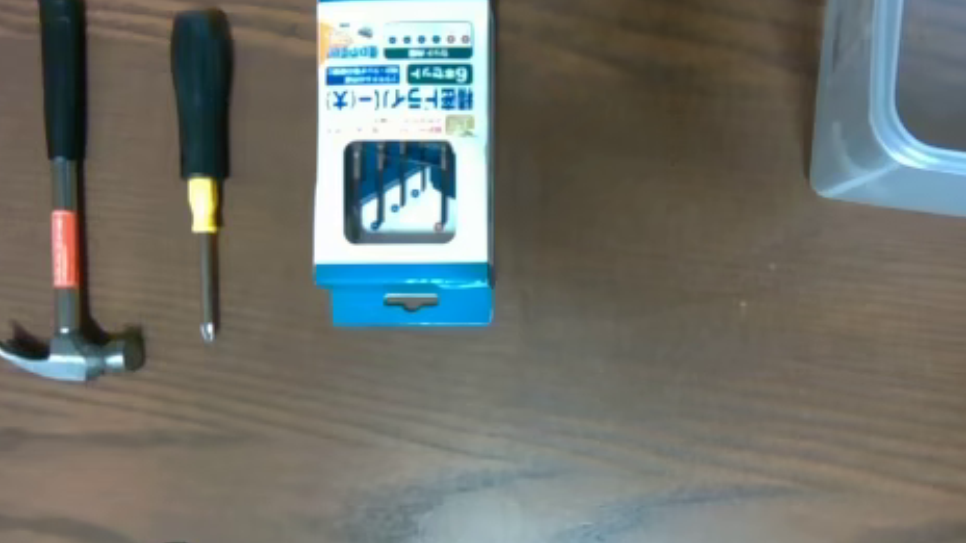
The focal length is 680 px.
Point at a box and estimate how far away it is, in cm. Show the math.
Position in the image: (404, 34)
Edges: (318, 152), (491, 154)
Apparent span = √((491 - 318)² + (154 - 152)²) = 173 px
Physical span ≈ 7.5 cm
Depth = focal length × physical span / apparent span = 680 × 7.5 / 173 = 29.5 cm
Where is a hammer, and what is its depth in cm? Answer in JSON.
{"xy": [78, 358], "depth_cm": 30.7}
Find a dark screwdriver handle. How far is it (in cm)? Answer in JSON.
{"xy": [202, 34], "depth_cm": 30.7}
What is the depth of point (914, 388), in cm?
30.1
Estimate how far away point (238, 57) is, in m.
0.320
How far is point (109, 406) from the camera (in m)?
0.320
